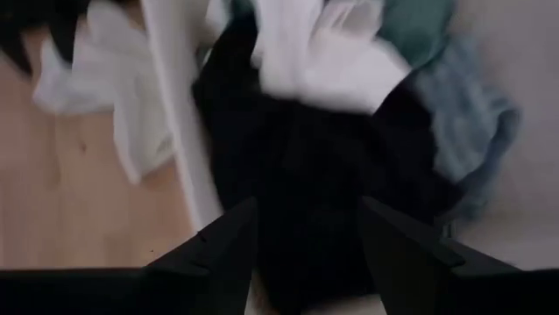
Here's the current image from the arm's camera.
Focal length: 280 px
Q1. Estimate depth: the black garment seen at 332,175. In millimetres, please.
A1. 189

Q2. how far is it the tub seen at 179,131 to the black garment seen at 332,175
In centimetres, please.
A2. 10.5

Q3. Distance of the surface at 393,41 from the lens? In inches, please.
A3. 9.9

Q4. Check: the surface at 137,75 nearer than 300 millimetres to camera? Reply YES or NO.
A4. NO

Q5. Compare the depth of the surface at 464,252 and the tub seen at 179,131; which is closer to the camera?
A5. surface at 464,252

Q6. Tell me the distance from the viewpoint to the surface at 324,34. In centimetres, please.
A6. 24.2

